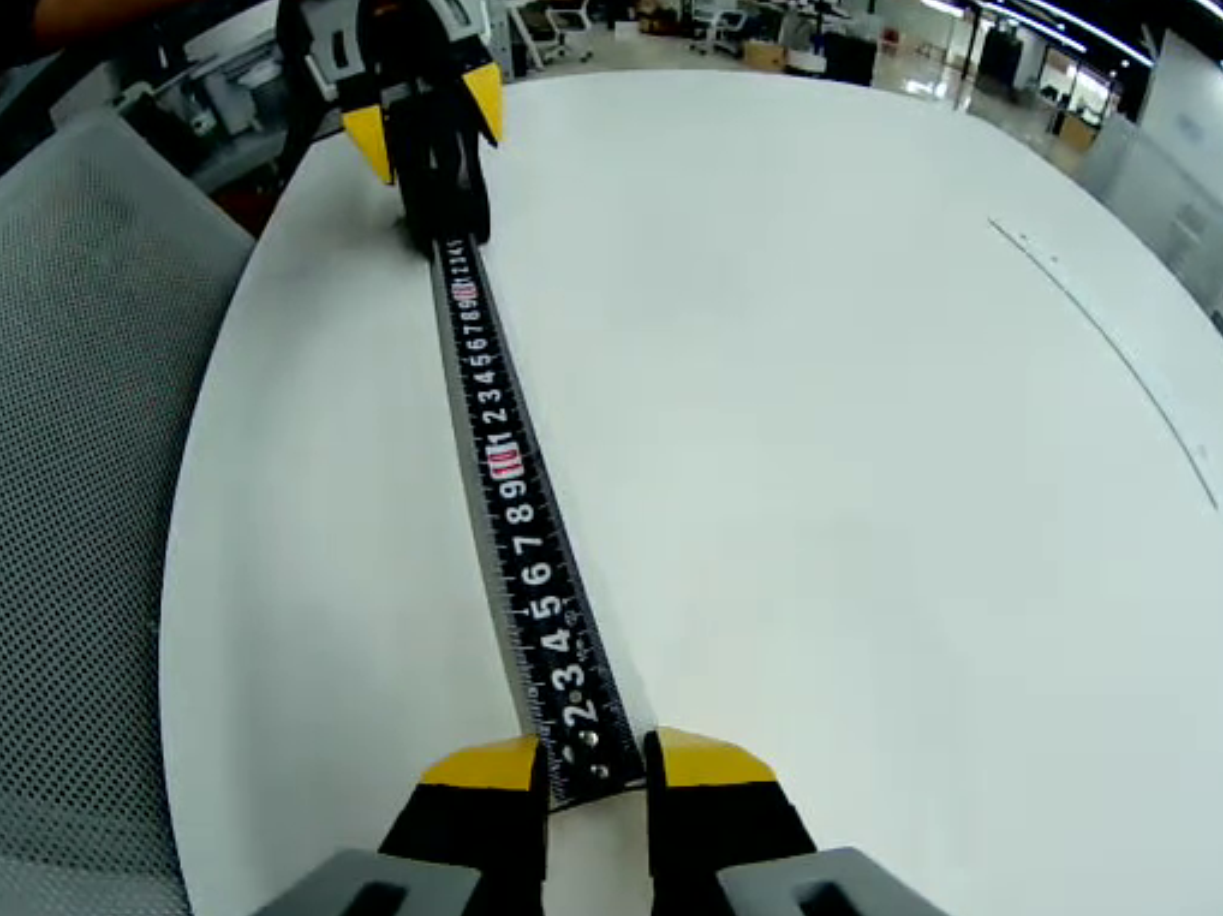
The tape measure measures 2.6cm across.
